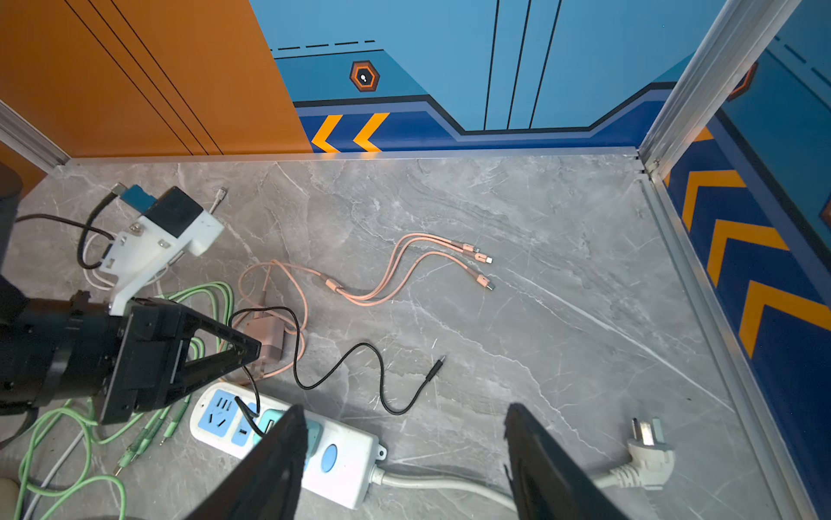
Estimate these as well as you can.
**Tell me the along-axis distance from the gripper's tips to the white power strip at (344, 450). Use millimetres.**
98 millimetres

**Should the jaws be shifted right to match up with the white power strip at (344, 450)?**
No

